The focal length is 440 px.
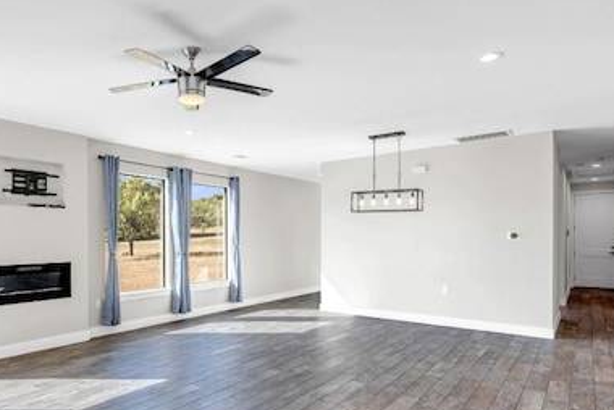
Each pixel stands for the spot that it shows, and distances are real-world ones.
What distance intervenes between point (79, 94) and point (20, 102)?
0.77m

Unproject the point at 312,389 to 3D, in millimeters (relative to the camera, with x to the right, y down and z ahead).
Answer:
(24, 1664, 3929)

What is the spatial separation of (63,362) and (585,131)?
6.94 meters

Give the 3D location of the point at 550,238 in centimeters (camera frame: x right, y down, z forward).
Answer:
(301, 46, 635)

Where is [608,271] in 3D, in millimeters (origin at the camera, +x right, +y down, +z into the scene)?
(6639, 1595, 11451)

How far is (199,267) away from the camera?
25.5ft

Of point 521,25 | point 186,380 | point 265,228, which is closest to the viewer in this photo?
point 521,25

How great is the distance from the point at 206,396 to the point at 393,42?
313 cm

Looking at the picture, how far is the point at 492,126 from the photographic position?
5986 mm

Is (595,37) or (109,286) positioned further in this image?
(109,286)

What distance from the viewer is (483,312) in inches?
265

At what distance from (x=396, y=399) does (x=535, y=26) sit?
2898mm

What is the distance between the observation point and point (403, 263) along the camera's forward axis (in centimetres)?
740

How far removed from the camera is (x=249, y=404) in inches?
138

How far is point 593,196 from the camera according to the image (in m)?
11.8

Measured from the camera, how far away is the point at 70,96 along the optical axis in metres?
3.96

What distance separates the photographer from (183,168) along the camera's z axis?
7.14 meters

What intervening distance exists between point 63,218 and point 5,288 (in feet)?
3.65

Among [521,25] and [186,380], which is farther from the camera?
[186,380]

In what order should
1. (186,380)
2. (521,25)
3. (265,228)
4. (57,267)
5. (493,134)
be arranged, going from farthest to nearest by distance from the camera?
(265,228) → (493,134) → (57,267) → (186,380) → (521,25)

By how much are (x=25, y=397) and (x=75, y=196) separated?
280cm

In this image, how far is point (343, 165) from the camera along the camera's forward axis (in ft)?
26.4
